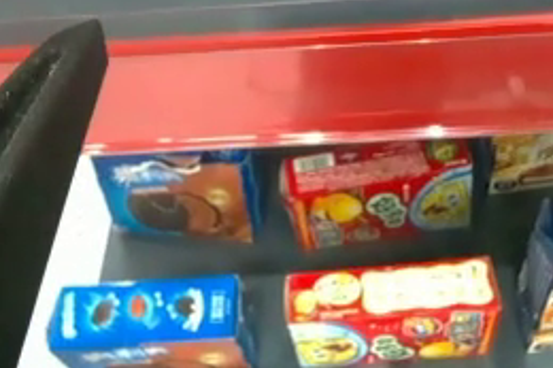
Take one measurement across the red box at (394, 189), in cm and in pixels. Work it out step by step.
Real size ≈ 14.0 cm
Opposite edges: (288, 202), (471, 180)
Size in pixels = √((471 - 288)² + (202 - 180)²) = 184 px
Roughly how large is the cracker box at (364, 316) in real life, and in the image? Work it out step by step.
Real size ≈ 14.0 cm
Opposite edges: (288, 323), (497, 305)
Size in pixels = √((497 - 288)² + (323 - 305)²) = 210 px
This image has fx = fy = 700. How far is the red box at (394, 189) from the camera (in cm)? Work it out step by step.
Distance = focal length · real size / size in pixels = 700 · 14.0 / 184 = 53.3 cm
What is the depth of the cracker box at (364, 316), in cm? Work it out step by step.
Distance = focal length · real size / size in pixels = 700 · 14.0 / 210 = 46.7 cm
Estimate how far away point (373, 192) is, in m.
0.525
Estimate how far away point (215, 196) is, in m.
0.541
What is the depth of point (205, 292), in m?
0.469
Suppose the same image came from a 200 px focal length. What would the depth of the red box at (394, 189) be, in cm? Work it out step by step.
Distance = focal length · real size / size in pixels = 200 · 14.0 / 184 = 15.2 cm
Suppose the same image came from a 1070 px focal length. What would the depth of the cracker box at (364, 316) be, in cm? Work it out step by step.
Distance = focal length · real size / size in pixels = 1070 · 14.0 / 210 = 71.3 cm
